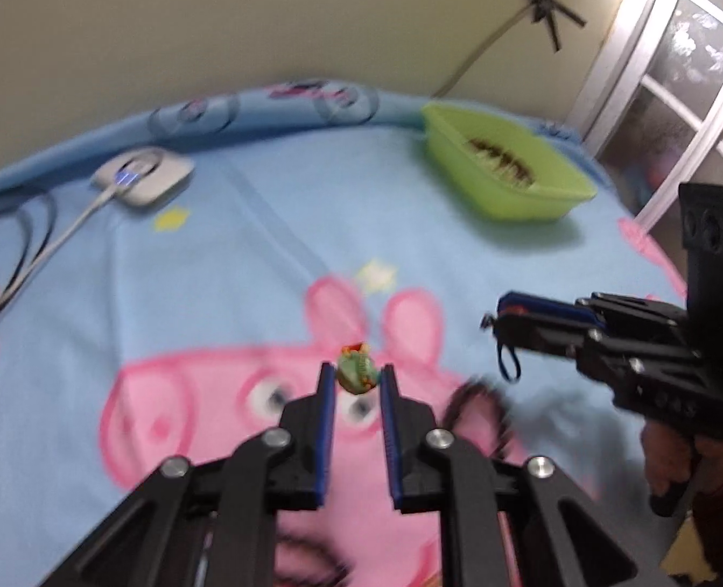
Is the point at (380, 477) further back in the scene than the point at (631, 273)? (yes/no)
no
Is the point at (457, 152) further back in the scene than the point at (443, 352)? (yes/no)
yes
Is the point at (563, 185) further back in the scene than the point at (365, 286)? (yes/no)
yes
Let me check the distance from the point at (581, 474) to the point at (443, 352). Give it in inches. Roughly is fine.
5 inches
